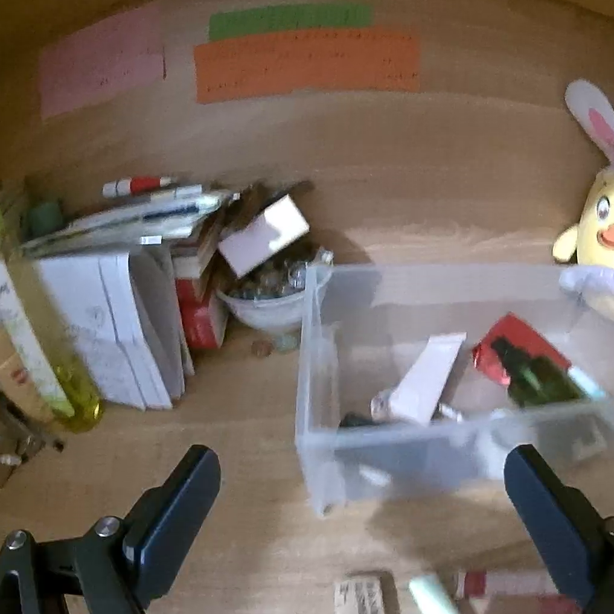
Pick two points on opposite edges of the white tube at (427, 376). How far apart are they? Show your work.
Real size: about 3.0 cm
Endpoints: (409, 369), (446, 384)
Size in the image = sqrt((446 - 409)^2 + (384 - 369)^2) = 40 px
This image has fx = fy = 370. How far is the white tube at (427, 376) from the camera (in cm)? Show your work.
Distance from the camera = focal length * real size / size in the image = 370 * 3.0 / 40 = 27.8 cm
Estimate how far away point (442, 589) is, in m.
0.155
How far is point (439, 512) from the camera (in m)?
0.204
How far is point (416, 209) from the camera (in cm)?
36.7
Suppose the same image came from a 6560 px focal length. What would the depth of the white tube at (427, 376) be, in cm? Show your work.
Distance from the camera = focal length * real size / size in the image = 6560 * 3.0 / 40 = 492.0 cm
